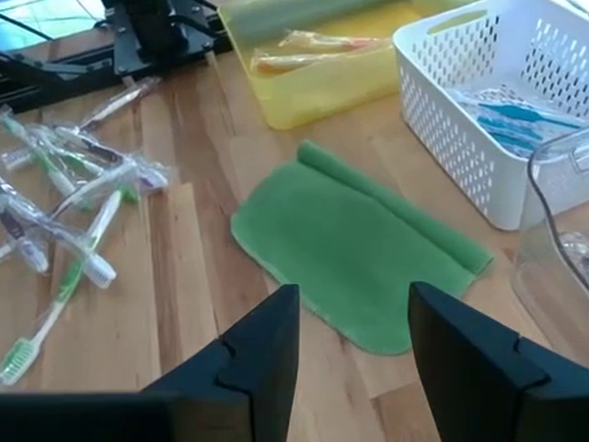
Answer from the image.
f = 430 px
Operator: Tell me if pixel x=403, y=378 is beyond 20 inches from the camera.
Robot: no
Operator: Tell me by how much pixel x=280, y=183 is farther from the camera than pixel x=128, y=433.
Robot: 13.8 inches
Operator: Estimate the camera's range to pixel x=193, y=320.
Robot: 12.8 inches
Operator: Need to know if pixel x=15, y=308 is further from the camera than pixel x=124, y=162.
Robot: no
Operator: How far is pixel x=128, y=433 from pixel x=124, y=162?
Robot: 17.0 inches
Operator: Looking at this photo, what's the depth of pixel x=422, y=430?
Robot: 9.9 inches
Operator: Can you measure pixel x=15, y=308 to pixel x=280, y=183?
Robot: 9.5 inches
